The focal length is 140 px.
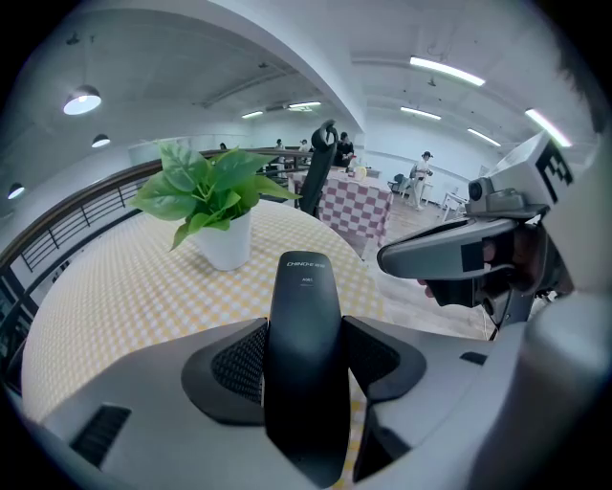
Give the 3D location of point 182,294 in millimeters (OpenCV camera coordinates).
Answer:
(-194, 76, 181)

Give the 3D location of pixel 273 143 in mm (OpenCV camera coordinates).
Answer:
(-1220, -4065, 4894)

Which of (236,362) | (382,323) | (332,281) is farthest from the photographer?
(332,281)

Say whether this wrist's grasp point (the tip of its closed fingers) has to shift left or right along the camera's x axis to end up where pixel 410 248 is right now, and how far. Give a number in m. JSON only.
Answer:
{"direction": "right", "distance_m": 0.066}

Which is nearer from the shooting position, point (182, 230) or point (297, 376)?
point (297, 376)

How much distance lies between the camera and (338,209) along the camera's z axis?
4.336 ft

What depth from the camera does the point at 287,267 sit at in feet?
0.413

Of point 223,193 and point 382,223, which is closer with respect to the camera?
point 223,193

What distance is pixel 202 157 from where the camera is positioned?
14.6 cm

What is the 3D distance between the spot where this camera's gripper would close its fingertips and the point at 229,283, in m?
0.165

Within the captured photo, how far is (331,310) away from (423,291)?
1.585 metres

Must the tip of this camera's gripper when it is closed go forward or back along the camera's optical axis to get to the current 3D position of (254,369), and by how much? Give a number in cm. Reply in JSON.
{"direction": "back", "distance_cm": 3.0}

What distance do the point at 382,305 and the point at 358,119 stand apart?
500.3 centimetres

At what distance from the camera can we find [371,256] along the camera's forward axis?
5.122 ft

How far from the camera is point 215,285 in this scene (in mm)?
206

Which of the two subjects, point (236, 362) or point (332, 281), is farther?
point (332, 281)

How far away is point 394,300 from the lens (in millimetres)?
1078

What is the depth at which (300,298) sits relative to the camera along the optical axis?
110 mm

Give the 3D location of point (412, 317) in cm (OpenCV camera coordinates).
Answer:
(86.6, 57.1, 93.6)

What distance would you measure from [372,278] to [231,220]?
0.815 feet

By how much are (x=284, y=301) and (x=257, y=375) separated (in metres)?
0.060

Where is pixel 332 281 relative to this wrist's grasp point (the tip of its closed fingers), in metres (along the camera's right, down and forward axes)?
(0.016, -0.022, 0.014)

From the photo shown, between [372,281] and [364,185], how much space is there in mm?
1116

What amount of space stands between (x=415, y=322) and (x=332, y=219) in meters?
1.167

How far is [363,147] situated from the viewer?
4.638 metres

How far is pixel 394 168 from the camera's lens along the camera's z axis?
4.573 metres

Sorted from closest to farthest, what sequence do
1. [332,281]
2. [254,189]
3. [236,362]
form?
[236,362] < [332,281] < [254,189]
